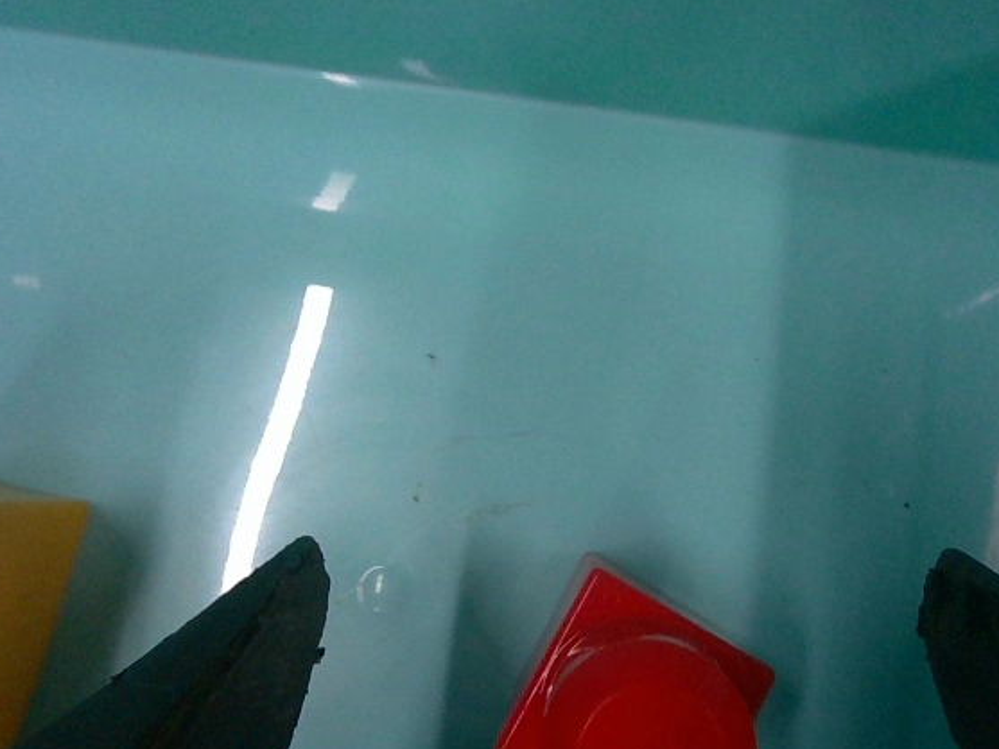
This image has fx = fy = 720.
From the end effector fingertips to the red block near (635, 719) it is 2.1 cm.
